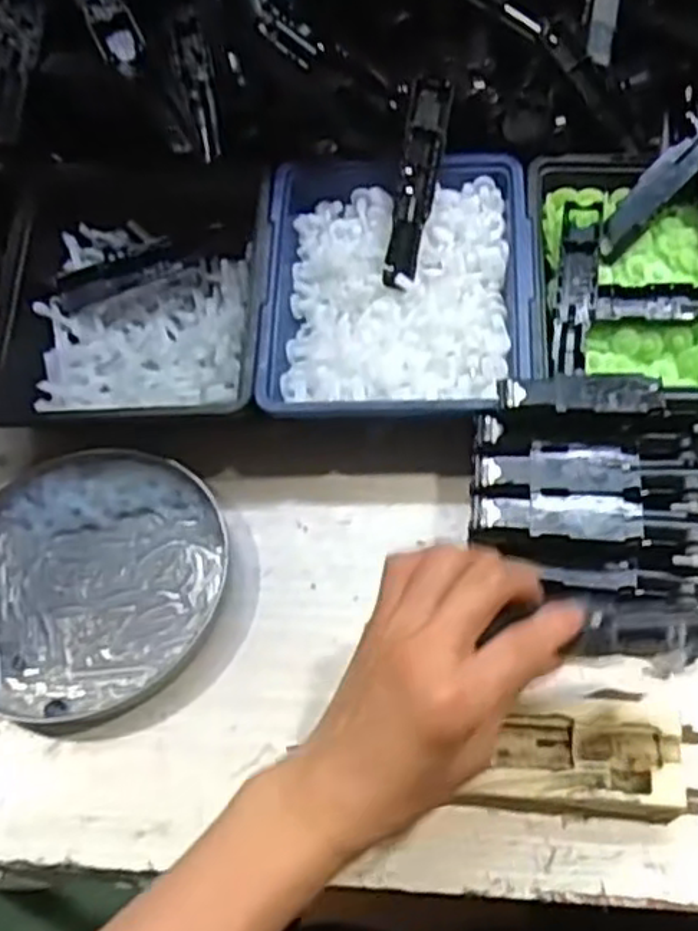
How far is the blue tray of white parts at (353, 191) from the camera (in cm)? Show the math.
Edges: (264, 292), (530, 291)
True span ≈ 15.0 cm
Span in pixels = √((530 − 264)² + (292 − 291)²) = 266 px
Focal length ≈ 840 px
Distance = focal length × true span / span in pixels = 840 × 15.0 / 266 = 47.4 cm
